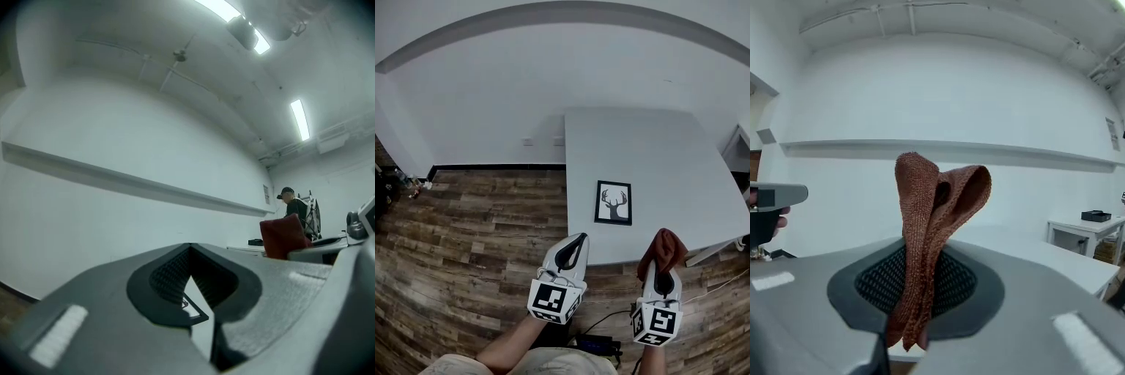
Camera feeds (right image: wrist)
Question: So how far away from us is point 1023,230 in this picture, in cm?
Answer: About 124.7 cm.

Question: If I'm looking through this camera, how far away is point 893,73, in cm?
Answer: About 107.8 cm.

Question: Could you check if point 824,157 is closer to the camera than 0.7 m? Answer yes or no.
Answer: No.

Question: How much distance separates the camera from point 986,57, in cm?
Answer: About 116.1 cm.

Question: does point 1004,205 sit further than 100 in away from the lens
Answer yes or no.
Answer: No.

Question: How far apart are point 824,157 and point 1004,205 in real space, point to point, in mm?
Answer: About 1840 mm.

